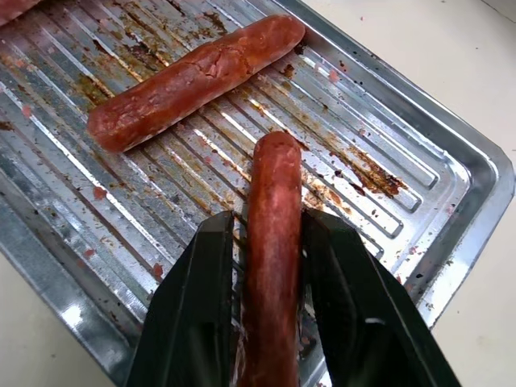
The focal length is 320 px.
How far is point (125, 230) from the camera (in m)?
0.103
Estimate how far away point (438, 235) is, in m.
0.118
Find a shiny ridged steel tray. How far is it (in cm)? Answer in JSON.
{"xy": [97, 223], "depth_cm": 10.3}
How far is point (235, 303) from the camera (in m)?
0.093
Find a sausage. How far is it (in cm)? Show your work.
Location: (137, 114)
Opposite edges: (183, 57), (209, 101)
Apparent size = sqrt((209 - 183)**2 + (101 - 57)**2) = 51 px
Physical size ~ 1.8 cm
Depth = focal length * physical size / apparent size = 320 * 1.8 / 51 = 11.3 cm
